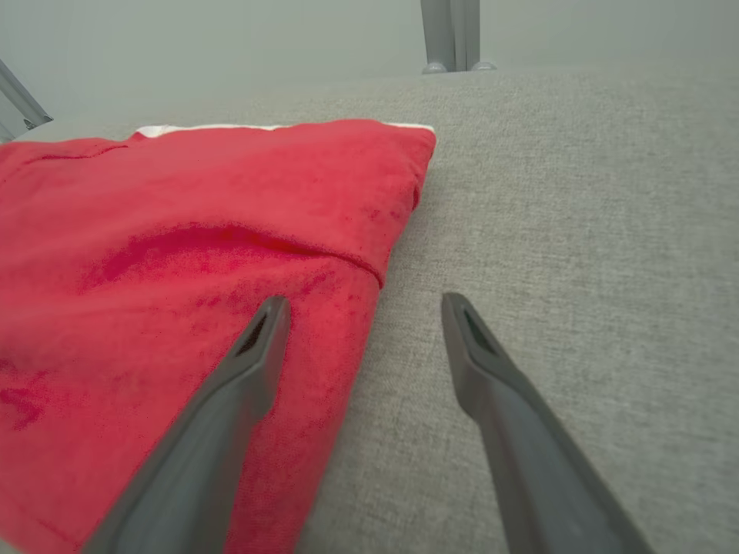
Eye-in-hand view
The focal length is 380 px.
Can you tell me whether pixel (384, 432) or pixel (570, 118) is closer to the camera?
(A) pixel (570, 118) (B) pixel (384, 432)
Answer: (B) pixel (384, 432)
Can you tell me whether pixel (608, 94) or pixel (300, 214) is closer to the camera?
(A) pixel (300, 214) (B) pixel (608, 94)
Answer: (A) pixel (300, 214)
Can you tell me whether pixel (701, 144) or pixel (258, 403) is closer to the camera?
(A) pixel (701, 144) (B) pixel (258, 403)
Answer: (B) pixel (258, 403)
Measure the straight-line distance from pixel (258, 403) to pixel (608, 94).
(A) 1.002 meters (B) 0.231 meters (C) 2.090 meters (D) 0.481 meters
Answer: (B) 0.231 meters
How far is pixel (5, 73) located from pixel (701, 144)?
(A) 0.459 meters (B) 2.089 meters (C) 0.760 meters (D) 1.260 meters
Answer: (D) 1.260 meters
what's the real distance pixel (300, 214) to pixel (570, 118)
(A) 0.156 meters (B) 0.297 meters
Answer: (A) 0.156 meters
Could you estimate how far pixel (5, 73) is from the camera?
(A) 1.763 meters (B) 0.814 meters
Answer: (B) 0.814 meters
